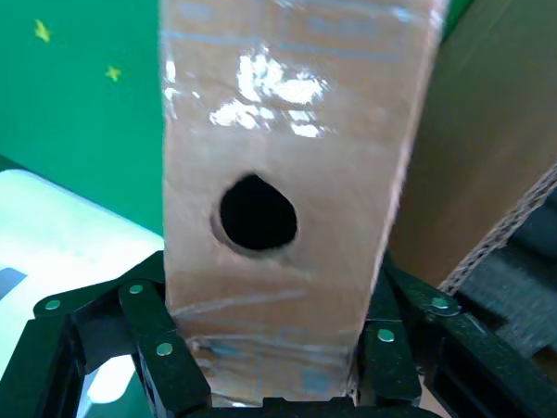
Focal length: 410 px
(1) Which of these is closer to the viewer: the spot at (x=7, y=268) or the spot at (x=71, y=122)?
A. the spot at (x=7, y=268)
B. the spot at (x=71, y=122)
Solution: B. the spot at (x=71, y=122)
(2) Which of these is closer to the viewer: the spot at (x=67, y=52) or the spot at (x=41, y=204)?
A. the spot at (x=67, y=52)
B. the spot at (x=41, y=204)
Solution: A. the spot at (x=67, y=52)
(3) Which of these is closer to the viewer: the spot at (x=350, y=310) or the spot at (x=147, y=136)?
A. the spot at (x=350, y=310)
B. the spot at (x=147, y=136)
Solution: A. the spot at (x=350, y=310)
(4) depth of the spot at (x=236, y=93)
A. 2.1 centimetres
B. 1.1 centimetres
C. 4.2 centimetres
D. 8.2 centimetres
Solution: D. 8.2 centimetres
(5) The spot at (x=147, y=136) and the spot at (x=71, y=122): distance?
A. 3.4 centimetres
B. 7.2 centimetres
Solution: B. 7.2 centimetres
